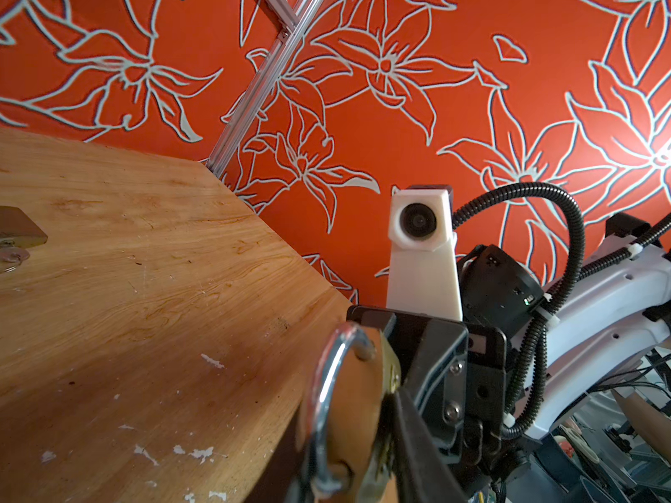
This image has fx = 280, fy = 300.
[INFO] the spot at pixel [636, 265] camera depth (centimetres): 27
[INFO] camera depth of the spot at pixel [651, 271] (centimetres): 25
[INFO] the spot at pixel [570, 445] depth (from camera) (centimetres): 68
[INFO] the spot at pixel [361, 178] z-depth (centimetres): 71
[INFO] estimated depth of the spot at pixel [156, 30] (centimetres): 48
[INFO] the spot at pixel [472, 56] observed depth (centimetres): 59
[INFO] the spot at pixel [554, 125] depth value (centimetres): 56
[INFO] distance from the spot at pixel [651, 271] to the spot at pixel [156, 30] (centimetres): 75
